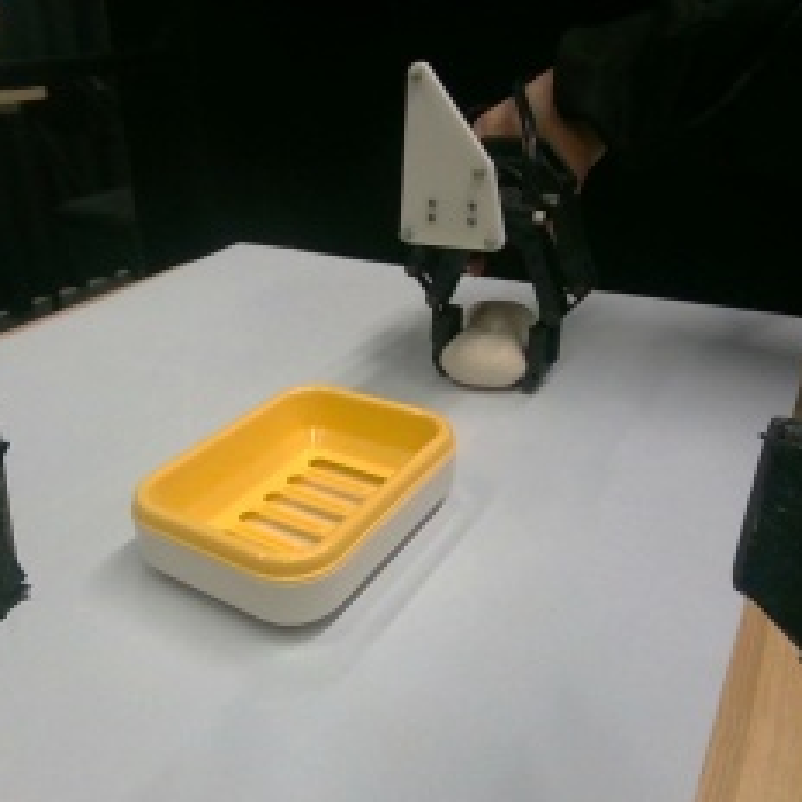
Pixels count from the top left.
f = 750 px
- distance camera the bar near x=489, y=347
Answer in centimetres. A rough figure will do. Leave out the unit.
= 44
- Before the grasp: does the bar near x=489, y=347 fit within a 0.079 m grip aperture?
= Yes.
